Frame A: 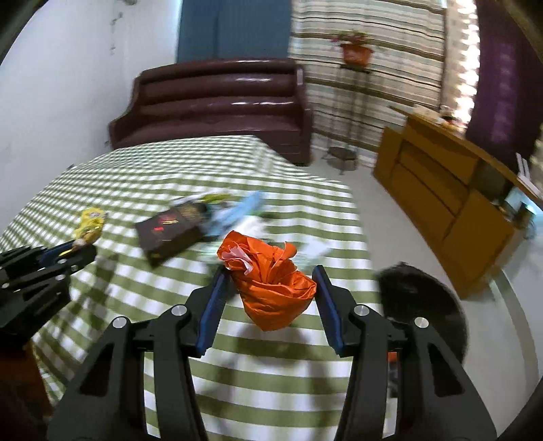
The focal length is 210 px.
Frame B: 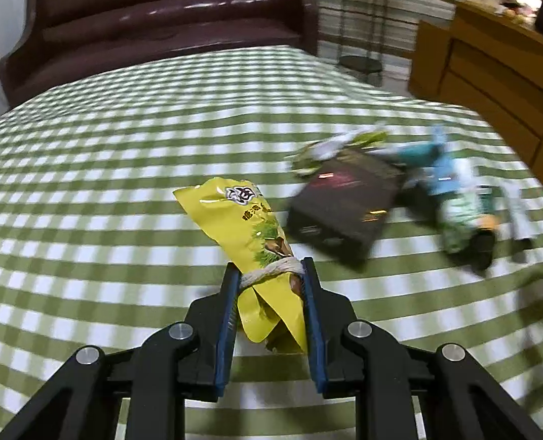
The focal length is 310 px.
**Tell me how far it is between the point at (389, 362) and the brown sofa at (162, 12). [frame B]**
207.8 centimeters

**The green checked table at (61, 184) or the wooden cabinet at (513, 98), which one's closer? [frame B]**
the green checked table

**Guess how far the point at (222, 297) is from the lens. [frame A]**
9.6 centimeters

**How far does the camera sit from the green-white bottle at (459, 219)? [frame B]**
17.1 centimeters

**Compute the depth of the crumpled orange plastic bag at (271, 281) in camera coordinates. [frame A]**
10.3 centimeters

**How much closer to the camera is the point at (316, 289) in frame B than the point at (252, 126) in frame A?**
150.4 centimeters

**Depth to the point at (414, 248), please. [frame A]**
103.9 centimeters

